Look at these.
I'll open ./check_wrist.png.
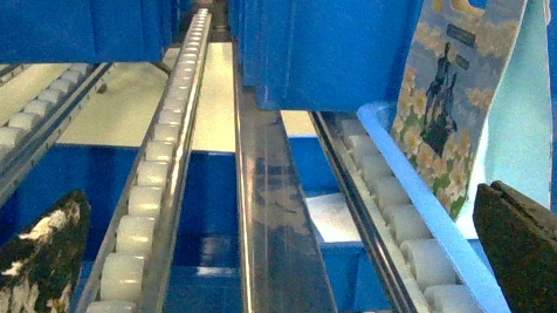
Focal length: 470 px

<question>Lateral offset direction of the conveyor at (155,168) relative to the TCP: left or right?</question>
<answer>Looks like left.</answer>
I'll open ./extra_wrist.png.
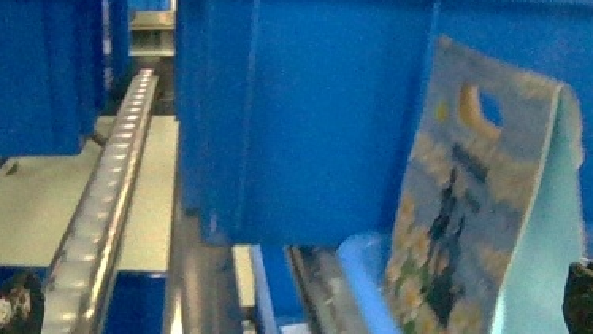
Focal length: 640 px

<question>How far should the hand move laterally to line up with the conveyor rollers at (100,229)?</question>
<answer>I'd say 12.8 cm to the left.</answer>
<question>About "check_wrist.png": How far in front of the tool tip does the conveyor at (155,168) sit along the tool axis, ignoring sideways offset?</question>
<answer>Around 21.9 cm forward.</answer>
